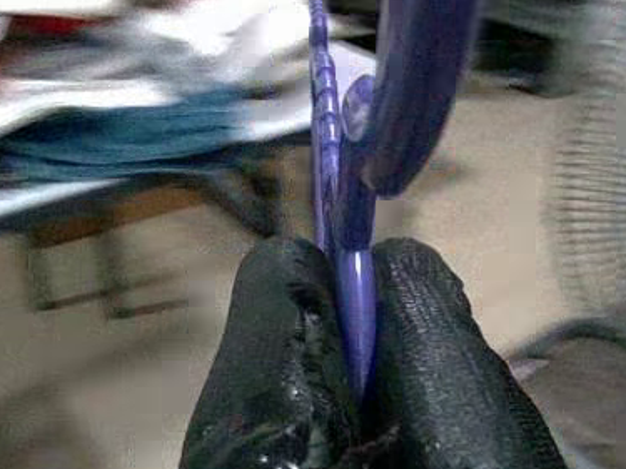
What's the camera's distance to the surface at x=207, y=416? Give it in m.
0.063
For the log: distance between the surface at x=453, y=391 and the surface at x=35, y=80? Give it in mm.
466
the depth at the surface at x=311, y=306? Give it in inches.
2.8
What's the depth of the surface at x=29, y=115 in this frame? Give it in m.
0.418
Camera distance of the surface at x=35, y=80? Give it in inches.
18.2
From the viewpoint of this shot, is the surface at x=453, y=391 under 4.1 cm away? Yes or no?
No.
